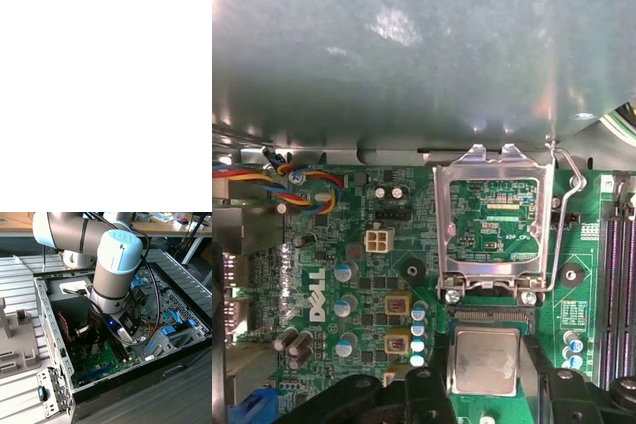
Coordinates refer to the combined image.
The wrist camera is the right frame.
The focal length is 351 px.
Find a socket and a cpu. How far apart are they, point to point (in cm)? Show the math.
Socket: at (489, 316), depth ≈ 16.3 cm
Cpu: at (483, 362), depth ≈ 16.1 cm
Gap across the image ≈ 2.1 cm
Depth gap = 16.3 - 16.1 = 0.2 cm
Straight-line distance = √(gap across the image² + depth gap²) = √(2.1² + 0.2²) = 2.1 cm
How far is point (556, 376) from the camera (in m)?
0.111
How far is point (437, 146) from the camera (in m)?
0.159
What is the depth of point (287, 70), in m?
0.064
